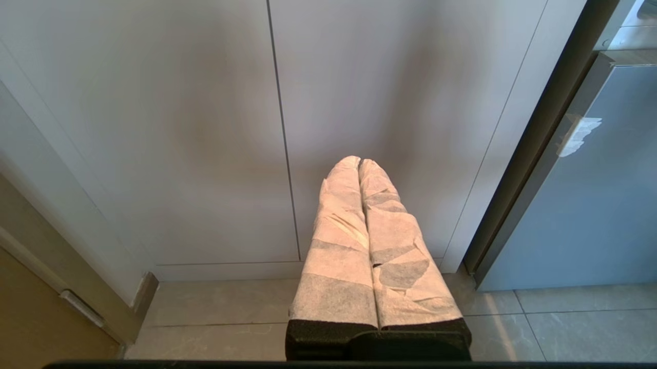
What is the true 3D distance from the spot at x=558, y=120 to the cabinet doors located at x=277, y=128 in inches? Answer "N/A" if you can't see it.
23.4 inches
